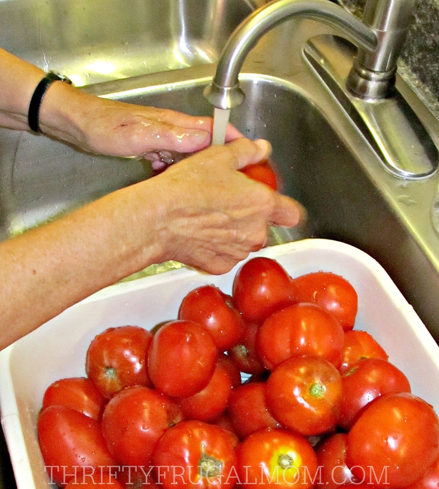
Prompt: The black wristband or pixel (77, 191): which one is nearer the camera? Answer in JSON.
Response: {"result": "black wristband"}

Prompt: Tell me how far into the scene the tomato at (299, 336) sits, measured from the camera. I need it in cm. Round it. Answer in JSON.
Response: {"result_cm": 64}

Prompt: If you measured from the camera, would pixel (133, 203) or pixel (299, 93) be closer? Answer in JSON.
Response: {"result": "pixel (133, 203)"}

